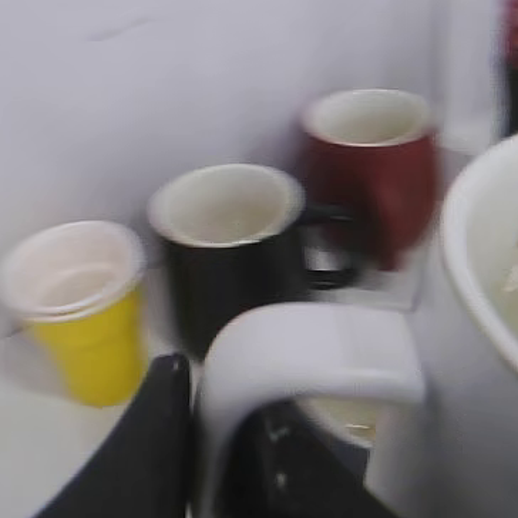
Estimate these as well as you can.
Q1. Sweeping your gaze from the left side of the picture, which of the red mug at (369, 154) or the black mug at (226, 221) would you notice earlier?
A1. The black mug

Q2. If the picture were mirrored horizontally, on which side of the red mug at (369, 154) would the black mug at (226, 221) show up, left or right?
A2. Right

